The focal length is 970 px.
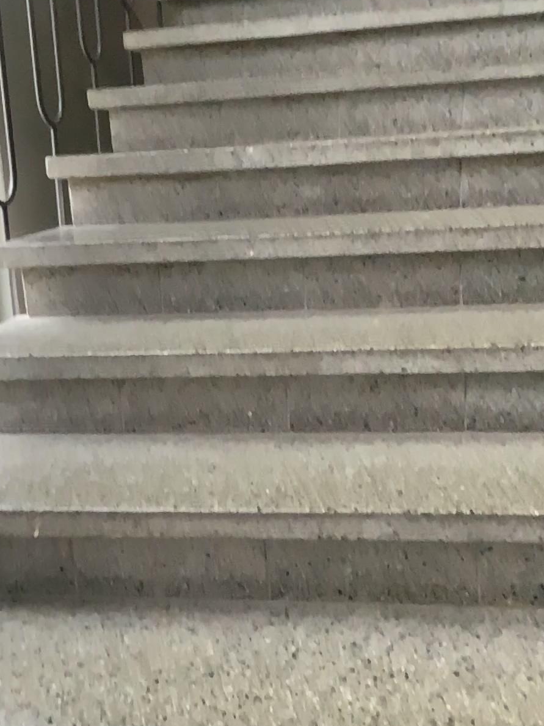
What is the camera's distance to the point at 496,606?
4.67 feet

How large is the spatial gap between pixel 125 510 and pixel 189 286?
69 cm

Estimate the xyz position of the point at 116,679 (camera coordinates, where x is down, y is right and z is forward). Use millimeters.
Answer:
(422, -207, 1293)

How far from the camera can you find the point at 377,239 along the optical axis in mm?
1897

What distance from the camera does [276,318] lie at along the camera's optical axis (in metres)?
1.81

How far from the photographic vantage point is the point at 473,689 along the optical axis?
1.22 meters

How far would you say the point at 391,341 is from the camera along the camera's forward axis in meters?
1.68

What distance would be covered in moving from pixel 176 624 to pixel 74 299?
865 millimetres

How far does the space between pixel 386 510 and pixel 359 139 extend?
1.12 metres

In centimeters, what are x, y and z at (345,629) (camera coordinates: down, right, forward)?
(38, 10, 139)

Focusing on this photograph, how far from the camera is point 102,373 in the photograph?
67.8 inches

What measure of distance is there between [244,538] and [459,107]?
139 centimetres

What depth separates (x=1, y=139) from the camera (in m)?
2.11

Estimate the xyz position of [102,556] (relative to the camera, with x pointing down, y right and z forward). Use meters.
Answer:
(0.30, -0.26, 1.49)

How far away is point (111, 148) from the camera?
2471 mm

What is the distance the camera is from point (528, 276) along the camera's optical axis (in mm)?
1889
